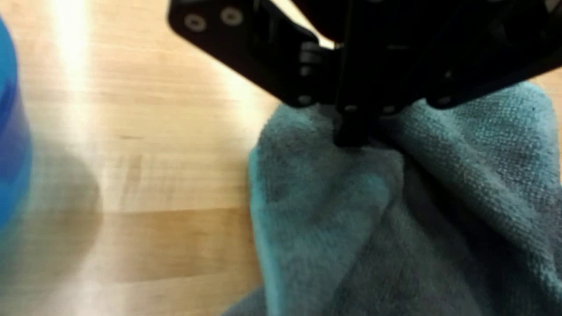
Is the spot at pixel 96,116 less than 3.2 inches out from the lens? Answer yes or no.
no
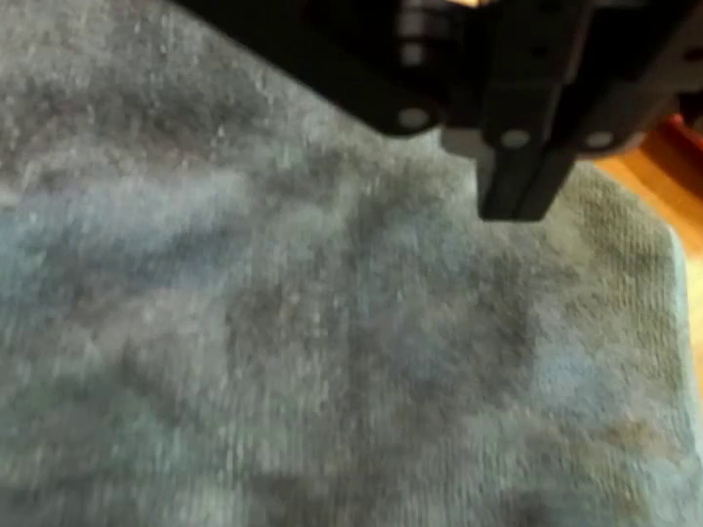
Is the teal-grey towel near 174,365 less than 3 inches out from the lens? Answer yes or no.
no
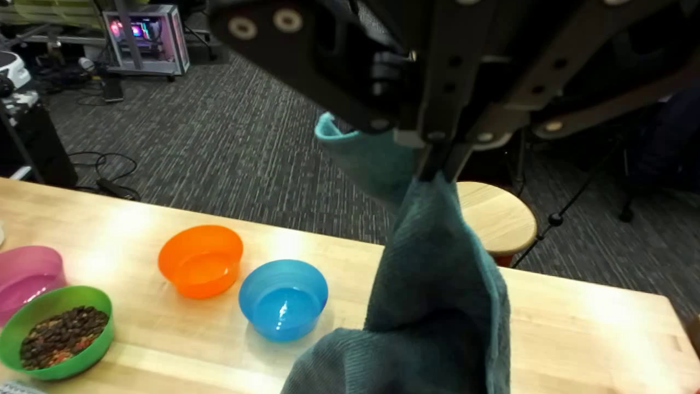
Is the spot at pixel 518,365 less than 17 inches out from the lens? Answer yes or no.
no
